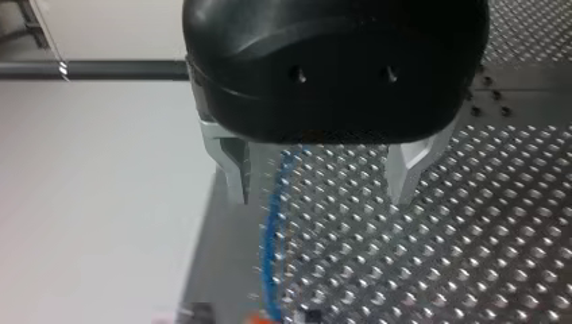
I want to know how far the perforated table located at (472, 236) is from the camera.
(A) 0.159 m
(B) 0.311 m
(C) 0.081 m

B

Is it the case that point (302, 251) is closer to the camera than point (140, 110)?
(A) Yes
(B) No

A

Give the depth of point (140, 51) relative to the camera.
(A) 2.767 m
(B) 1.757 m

B

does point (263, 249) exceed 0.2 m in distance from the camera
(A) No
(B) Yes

B

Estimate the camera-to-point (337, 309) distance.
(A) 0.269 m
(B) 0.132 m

A

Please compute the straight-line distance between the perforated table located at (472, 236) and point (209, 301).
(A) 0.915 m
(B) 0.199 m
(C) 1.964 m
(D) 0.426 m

B

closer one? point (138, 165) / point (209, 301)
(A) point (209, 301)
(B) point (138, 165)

A

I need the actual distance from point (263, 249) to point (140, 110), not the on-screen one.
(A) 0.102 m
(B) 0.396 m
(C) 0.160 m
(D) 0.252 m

D

